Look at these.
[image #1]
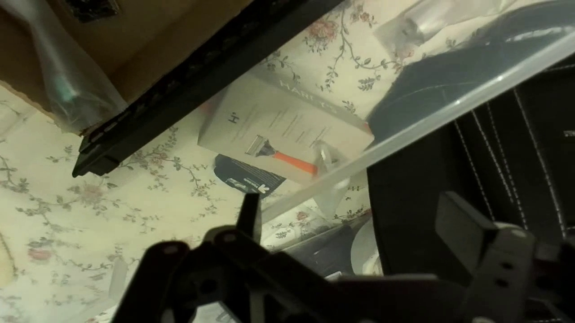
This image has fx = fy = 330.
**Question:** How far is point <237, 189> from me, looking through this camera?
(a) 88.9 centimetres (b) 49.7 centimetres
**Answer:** b

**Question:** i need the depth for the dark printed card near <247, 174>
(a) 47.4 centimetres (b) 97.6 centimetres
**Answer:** a

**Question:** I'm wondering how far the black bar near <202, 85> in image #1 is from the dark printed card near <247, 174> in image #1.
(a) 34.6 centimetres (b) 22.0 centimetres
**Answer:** b

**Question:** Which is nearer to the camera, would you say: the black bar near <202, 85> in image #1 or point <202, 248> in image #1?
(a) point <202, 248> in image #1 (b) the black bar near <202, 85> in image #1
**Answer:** a

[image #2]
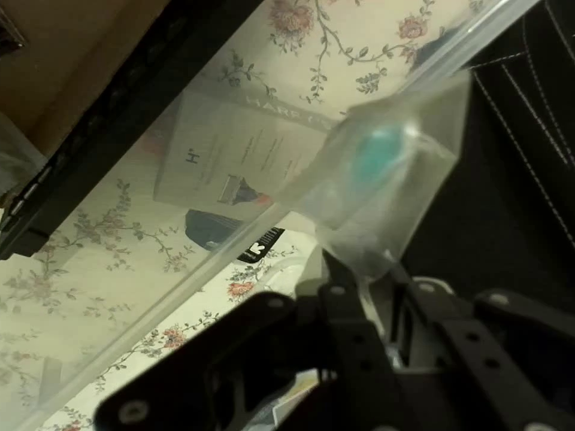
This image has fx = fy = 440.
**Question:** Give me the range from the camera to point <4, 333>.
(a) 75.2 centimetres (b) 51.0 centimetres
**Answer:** b

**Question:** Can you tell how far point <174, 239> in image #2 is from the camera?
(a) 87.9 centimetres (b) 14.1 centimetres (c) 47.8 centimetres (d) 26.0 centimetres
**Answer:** c

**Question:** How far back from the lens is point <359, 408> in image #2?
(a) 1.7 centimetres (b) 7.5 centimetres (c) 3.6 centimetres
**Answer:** b

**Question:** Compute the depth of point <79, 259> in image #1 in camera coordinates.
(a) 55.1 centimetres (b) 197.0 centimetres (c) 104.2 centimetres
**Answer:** a

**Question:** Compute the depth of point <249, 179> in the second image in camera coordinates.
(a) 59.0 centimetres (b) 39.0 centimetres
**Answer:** b

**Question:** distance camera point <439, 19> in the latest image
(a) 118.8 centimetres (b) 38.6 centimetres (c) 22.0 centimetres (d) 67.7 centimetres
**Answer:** b

